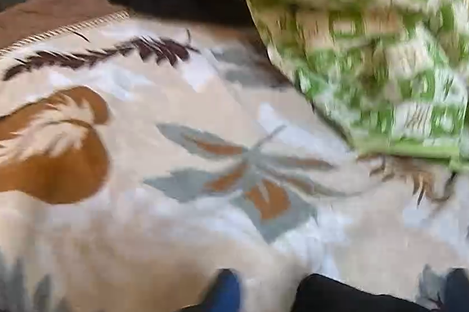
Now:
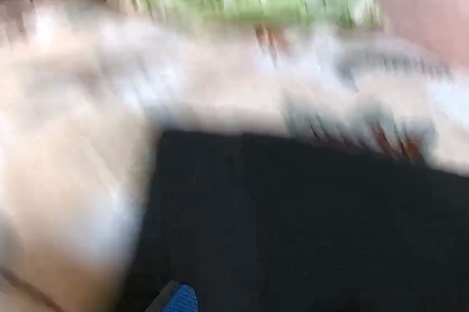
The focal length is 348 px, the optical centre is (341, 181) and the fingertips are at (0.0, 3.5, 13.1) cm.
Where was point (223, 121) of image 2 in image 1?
[367, 273]
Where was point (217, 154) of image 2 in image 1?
[356, 310]
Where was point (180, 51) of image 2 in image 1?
[339, 178]
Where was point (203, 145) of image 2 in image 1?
[345, 298]
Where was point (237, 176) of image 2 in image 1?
out of view
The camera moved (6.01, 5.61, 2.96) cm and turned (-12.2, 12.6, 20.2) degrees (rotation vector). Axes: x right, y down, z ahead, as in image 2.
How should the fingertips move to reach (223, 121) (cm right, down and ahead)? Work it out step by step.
In image 1: (367, 273)
Lens distortion: too large to triangulate
Depth by eye ≈ 23.3 cm
Right of the camera ≈ -8.3 cm
Down from the camera ≈ -4.3 cm
From the fingertips = (right, down, depth) − fingertips = (-8.3, -4.3, 23.3) − (0.0, 3.5, 13.1) = (-8.3, -7.8, 10.2) cm
If I closed now, would that point be between the fingertips? no
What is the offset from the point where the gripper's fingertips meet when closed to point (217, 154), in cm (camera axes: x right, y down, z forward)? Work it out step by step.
In image 1: (356, 310)
Lens distortion: too large to triangulate
Depth by eye ≈ 19.9 cm
Right of the camera ≈ -7.4 cm
Down from the camera ≈ -1.6 cm
From the fingertips = (right, down, depth) − fingertips = (-7.4, -1.6, 19.9) − (0.0, 3.5, 13.1) = (-7.4, -5.1, 6.8) cm
If I closed now, would that point be between the fingertips? no
